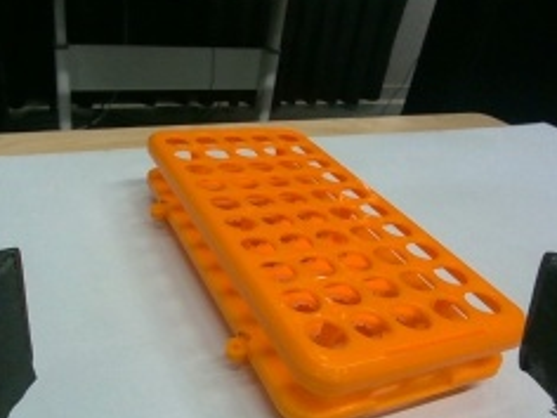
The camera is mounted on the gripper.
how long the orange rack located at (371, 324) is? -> 22 cm
